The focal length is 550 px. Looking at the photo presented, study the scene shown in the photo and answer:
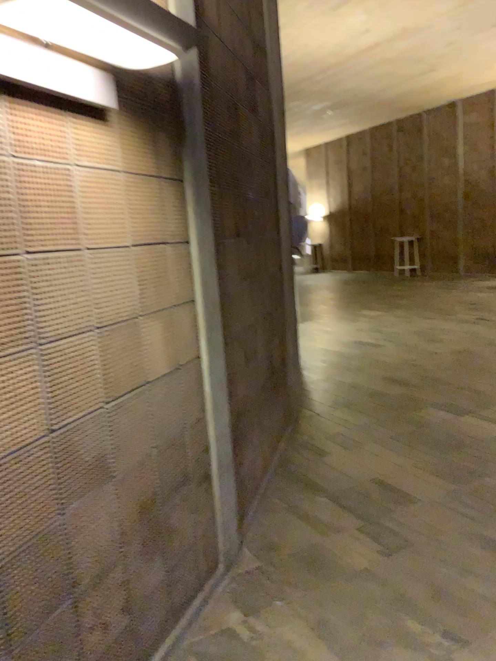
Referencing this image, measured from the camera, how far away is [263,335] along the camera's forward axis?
12.4ft

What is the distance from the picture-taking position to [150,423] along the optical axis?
207 cm

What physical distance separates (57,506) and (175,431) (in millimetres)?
738

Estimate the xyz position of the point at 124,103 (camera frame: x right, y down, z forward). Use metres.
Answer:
(-0.43, -0.77, 1.91)

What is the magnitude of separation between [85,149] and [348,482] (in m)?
2.51

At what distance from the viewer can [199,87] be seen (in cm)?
249

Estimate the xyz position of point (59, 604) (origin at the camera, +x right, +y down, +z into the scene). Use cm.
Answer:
(-54, 81, 159)

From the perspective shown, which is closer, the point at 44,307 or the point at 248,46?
the point at 44,307

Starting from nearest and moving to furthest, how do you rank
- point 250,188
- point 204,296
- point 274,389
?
point 204,296
point 250,188
point 274,389

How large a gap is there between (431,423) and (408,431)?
246mm

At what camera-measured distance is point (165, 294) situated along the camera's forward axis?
86.7 inches

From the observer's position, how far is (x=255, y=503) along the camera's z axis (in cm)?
317

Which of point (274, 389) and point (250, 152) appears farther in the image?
point (274, 389)

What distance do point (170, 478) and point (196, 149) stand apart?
4.64ft

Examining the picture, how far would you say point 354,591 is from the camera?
237 centimetres

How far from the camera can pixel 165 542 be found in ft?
7.14

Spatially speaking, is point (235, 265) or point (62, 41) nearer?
point (62, 41)

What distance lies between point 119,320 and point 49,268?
14.8 inches

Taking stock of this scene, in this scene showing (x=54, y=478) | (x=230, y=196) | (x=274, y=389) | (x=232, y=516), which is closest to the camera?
(x=54, y=478)

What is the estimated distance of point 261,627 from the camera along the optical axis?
2203 mm

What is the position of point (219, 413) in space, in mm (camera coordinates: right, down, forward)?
(-132, 435, 2654)

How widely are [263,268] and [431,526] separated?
1.91 m

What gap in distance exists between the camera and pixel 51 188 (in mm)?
1569
